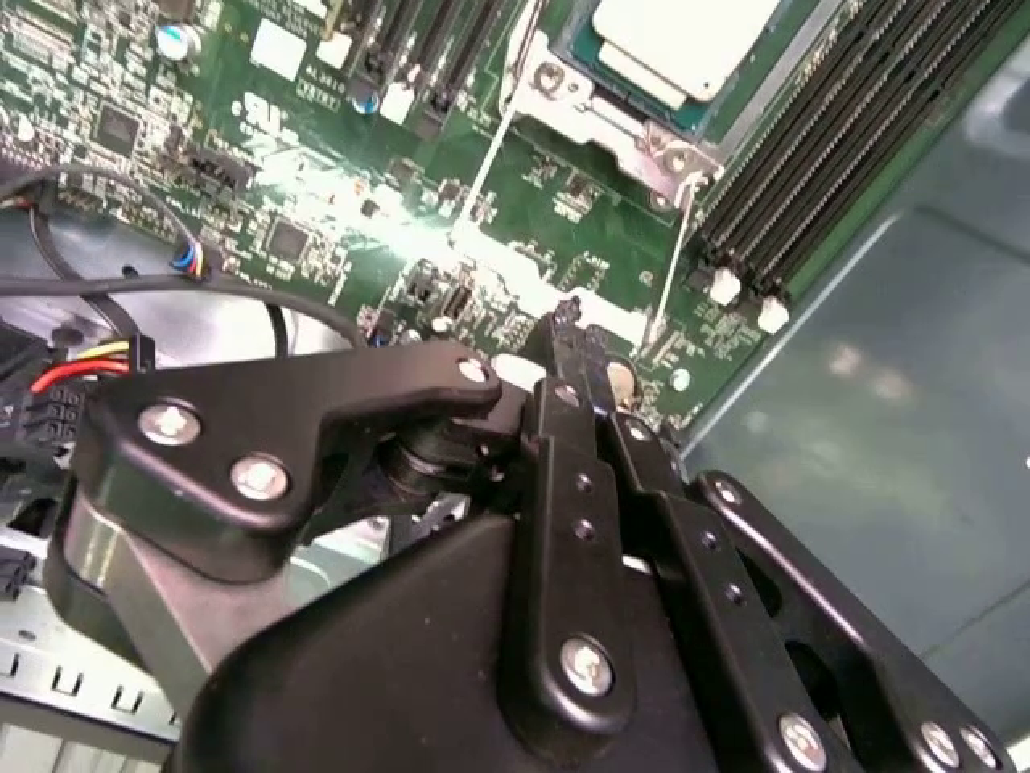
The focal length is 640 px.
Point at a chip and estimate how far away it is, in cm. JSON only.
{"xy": [116, 128], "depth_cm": 19.3}
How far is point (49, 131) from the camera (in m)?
0.19
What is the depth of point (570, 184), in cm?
20.3
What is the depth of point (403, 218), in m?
0.21
